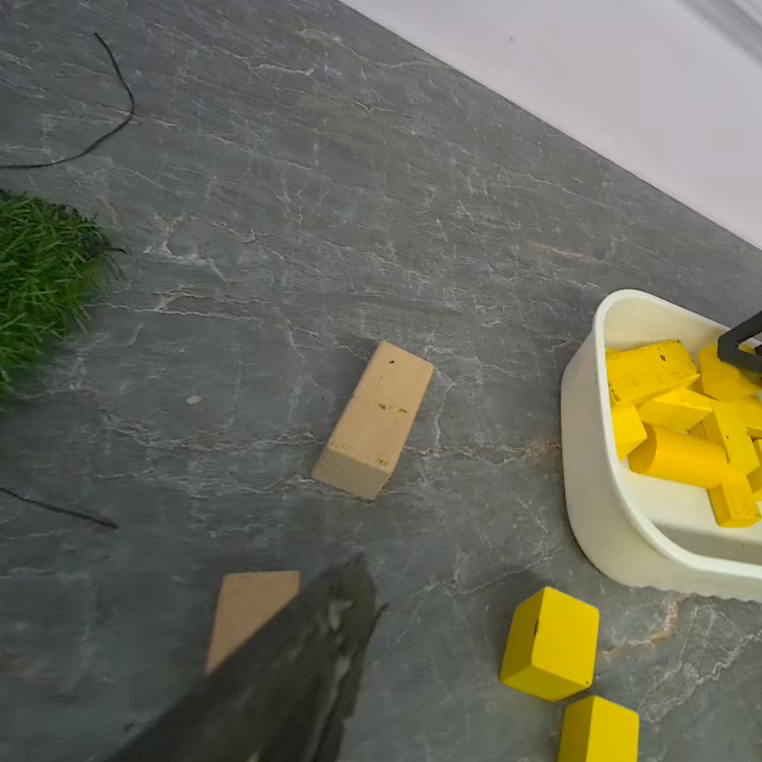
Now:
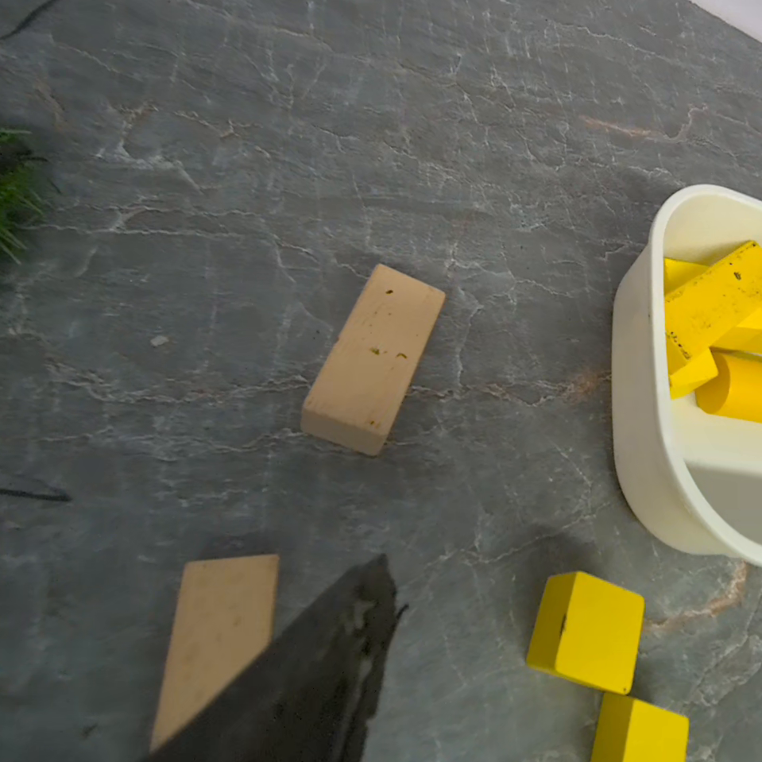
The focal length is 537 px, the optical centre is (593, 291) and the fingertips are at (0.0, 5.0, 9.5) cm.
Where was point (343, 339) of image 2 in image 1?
[356, 396]
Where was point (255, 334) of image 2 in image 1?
[272, 397]
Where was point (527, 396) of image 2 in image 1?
[493, 457]
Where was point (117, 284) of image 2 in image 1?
[159, 353]
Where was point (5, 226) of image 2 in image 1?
[80, 300]
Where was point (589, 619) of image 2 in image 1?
[557, 623]
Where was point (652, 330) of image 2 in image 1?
[599, 390]
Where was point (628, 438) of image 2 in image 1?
[580, 484]
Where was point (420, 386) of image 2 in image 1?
[408, 445]
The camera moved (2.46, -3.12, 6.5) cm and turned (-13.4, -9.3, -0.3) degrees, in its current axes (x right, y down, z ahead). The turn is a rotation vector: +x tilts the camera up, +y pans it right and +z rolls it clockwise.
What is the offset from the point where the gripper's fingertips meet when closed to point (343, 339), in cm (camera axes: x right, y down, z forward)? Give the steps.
In image 1: (356, 396)
Lens distortion: small
Corrected for the turn = (356, 396) rotated by (13.4, 9.3, 0.3) degrees = (457, 266)
Shift in x = 457 - 343 = 114 px
Pixels from centre = 457 - 593 = -136 px
Depth = (focal length × move right - pixels from centre × move ahead) / shift = (537 × 2.46 - (-136) × 6.5) / 114 = (1321.02 - (-884)) / 114 = 2205.02 / 114 = 19.3 cm
Right of the camera = (x - centre x) × depth / focal length = (343 - 593) × 19.3 / 537 = -9.0 cm
Down from the camera = (y - centre y) × depth / focal length = (339 - 291) × 19.3 / 537 = 1.7 cm
Offset = (right, down, depth) - fingertips = (-9.0, 1.7, 19.3) - (0.0, 5.0, 9.5) = (-9.0, -3.3, 9.8) cm
Between the fingers? no
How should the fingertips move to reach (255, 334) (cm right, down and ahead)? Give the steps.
In image 1: (272, 397)
Lens distortion: small
Corrected for the turn = (272, 397) rotated by (13.4, 9.3, 0.3) degrees = (385, 265)
Shift in x = 385 - 255 = 130 px
Pixels from centre = 385 - 593 = -208 px
Depth = (focal length × move right - pixels from centre × move ahead) / shift = (537 × 2.46 - (-208) × 6.5) / 130 = (1321.02 - (-1352)) / 130 = 2673.02 / 130 = 20.6 cm
Right of the camera = (x - centre x) × depth / focal length = (255 - 593) × 20.6 / 537 = -13.0 cm
Down from the camera = (y - centre y) × depth / focal length = (334 - 291) × 20.6 / 537 = 1.6 cm
Offset = (right, down, depth) - fingertips = (-13.0, 1.6, 20.6) - (0.0, 5.0, 9.5) = (-13.0, -3.4, 11.1) cm
Between the fingers? no
